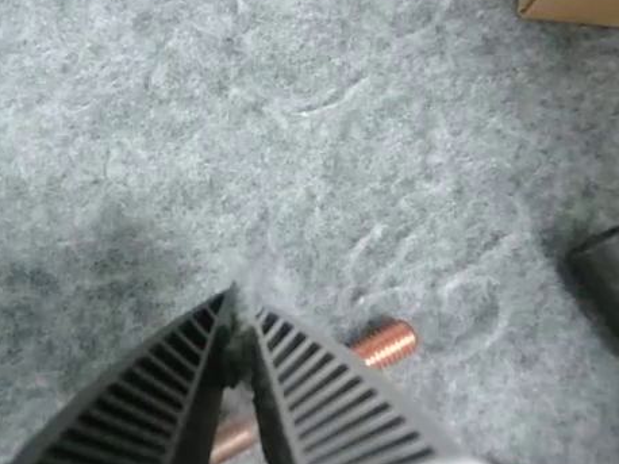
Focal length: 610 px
[request] How much distance separates the camera from the surface at (x=270, y=102) (inches)? Tell me briefly.
[reply] The camera is 7.0 inches from the surface at (x=270, y=102).
[request] Quick one: the surface at (x=195, y=92) or the surface at (x=231, y=443), which is farther out from the camera? Tell me briefly.
[reply] The farther one is the surface at (x=195, y=92).
[request] From the camera, how far is the surface at (x=341, y=394) (inches)? Tell me briefly.
[reply] 3.7 inches from the camera.
[request] Work out how far the surface at (x=195, y=92) is from the surface at (x=399, y=60). [inches] Tell me briefly.
[reply] That's roughly 2.4 inches.
